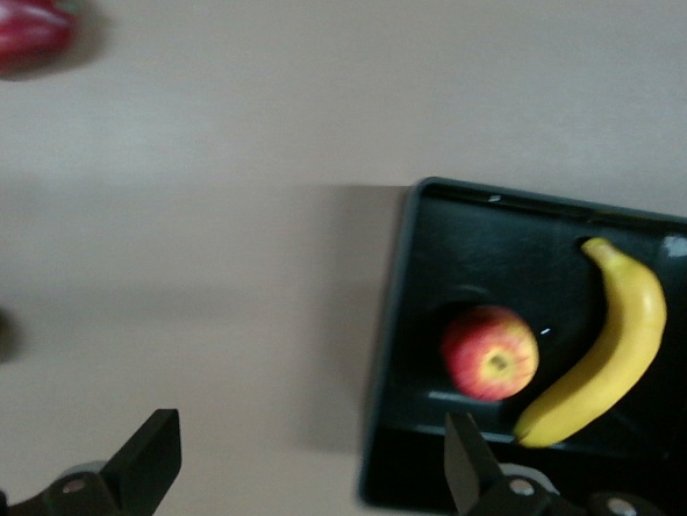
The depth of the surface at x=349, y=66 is 35.9 cm.
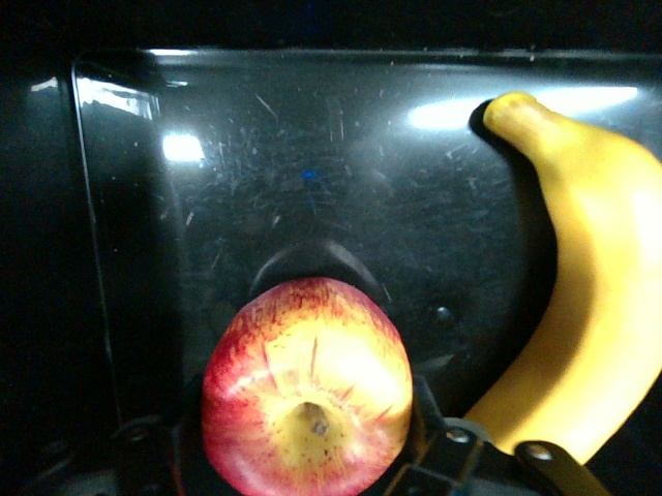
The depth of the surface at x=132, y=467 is 9.4 cm.
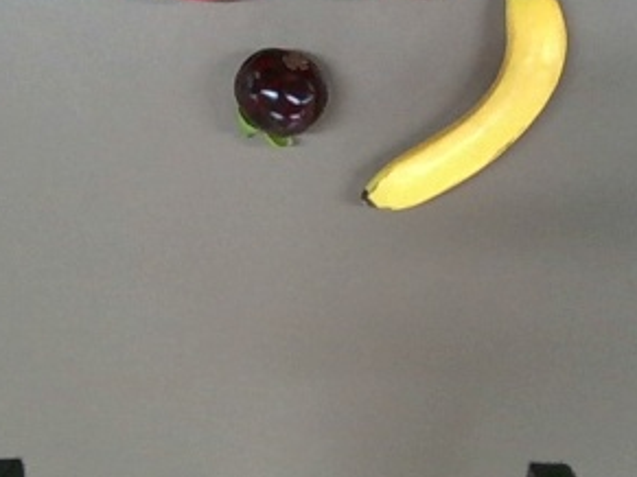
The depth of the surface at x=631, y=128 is 58.9 cm.
